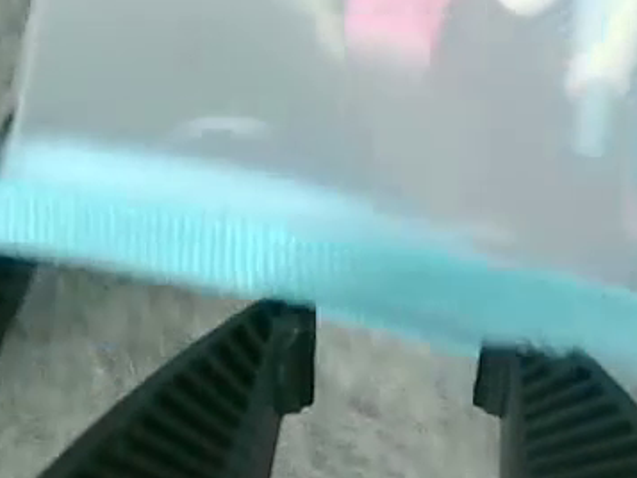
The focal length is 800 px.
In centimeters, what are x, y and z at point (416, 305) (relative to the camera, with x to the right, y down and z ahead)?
(1.5, 1.0, 12.2)

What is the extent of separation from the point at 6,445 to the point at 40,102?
0.362 ft

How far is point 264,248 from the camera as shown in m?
0.136

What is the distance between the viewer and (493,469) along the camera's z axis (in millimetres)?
256

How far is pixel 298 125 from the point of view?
0.208m

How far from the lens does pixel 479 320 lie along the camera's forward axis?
0.119m

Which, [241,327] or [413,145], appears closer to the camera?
[241,327]

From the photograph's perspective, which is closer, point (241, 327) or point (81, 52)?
point (241, 327)

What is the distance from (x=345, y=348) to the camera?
0.244 m

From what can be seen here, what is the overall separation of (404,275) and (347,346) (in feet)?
0.407

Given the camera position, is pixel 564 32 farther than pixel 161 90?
No

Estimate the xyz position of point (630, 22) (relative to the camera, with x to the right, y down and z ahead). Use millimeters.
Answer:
(74, -52, 184)

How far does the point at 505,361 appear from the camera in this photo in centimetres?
11.3

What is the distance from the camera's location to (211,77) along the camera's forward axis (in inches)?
8.49

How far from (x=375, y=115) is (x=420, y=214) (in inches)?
1.16

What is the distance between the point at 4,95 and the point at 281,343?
0.141 meters

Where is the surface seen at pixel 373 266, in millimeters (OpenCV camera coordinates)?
(9, 4, 125)

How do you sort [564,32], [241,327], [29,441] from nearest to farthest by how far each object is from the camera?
[241,327] → [564,32] → [29,441]

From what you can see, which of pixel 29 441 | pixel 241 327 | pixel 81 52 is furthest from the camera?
pixel 29 441

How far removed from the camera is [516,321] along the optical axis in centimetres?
11.8

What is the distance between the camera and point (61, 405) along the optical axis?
0.257 m

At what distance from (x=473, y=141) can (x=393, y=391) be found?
88mm

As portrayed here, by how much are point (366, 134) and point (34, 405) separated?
5.38 inches
